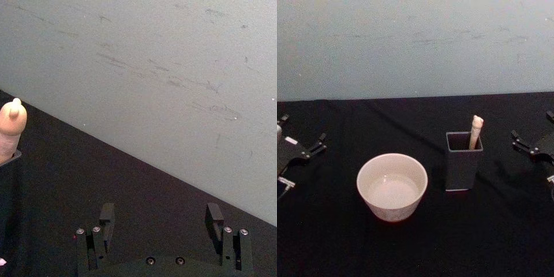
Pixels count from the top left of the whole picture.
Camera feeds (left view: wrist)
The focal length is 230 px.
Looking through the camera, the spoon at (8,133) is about 146 millimeters away.
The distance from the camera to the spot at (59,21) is 419 millimeters.
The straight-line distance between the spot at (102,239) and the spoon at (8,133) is 88 millimeters.
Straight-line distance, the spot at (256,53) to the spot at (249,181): 221 millimeters.
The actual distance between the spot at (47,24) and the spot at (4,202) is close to 371 millimeters.
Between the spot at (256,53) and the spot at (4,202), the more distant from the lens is the spot at (256,53).
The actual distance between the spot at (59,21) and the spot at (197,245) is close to 440 millimeters.
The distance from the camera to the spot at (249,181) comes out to 403 millimeters.
